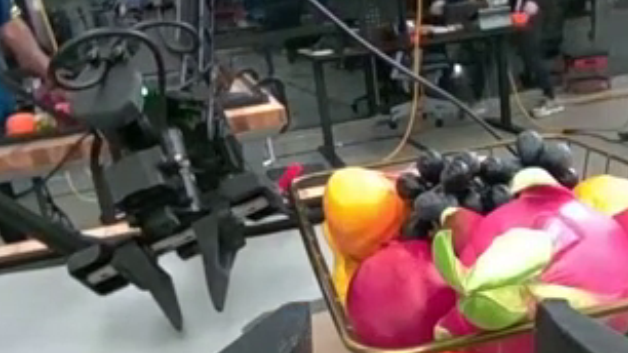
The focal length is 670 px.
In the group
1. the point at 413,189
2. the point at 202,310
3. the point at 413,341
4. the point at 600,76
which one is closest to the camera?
the point at 413,341

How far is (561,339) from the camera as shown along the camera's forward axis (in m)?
0.088

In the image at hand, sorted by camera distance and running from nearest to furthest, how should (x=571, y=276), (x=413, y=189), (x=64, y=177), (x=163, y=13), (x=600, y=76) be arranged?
(x=571, y=276)
(x=413, y=189)
(x=163, y=13)
(x=64, y=177)
(x=600, y=76)

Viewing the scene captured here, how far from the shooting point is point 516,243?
26.8cm

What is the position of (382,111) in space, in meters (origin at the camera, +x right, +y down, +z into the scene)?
(0.512, -0.466, 4.892)

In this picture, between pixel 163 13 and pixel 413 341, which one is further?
pixel 163 13

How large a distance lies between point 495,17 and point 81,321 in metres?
4.036

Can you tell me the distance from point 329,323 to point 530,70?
15.194ft

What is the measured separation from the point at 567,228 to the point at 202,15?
515 mm

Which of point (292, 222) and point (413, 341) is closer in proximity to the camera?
point (413, 341)

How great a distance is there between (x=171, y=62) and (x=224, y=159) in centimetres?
10.7

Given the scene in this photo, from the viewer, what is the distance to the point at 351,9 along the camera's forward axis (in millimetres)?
4177

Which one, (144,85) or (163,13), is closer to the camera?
(144,85)

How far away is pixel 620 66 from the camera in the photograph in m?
4.881

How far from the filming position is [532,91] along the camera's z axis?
16.022ft

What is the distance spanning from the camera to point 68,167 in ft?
5.684

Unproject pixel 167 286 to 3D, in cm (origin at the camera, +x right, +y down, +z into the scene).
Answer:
(-12.0, 9.2, 56.5)

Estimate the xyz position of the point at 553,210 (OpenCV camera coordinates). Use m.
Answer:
(0.105, 0.015, 0.284)

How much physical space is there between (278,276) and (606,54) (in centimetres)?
483.4

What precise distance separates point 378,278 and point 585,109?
461.5cm

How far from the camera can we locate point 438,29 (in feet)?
13.630

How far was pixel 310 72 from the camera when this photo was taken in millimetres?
4619

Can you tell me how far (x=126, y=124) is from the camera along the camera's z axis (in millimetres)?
570
